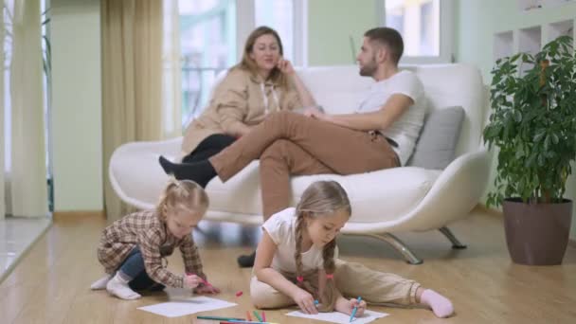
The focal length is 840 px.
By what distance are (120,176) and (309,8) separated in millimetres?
1883

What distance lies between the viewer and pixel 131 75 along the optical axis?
5.01 m

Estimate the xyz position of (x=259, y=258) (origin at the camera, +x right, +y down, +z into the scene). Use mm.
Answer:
(-86, 288, 2514)

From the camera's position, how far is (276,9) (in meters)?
5.48

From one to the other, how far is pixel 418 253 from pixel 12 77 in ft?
7.57

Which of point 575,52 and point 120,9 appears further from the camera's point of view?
point 120,9

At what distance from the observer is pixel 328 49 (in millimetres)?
5375

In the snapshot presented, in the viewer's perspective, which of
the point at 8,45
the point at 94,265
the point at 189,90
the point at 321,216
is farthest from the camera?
the point at 189,90

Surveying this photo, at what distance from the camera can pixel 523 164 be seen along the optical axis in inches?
133

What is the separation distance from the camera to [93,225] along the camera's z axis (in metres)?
4.58

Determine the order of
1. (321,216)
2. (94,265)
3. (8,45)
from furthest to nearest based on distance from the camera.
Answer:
(8,45) → (94,265) → (321,216)

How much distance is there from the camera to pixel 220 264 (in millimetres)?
3447

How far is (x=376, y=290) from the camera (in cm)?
263

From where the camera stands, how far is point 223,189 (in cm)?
372

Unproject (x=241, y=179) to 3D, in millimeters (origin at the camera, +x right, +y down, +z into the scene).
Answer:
(-205, 77, 3676)

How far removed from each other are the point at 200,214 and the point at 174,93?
256cm

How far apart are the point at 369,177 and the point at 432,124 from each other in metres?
0.46

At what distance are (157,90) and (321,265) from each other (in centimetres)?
275

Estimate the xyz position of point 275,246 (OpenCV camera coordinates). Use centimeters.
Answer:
(-4, 25, 250)

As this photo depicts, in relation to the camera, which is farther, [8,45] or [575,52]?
[8,45]

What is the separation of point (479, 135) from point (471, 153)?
34 centimetres

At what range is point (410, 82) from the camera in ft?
12.0
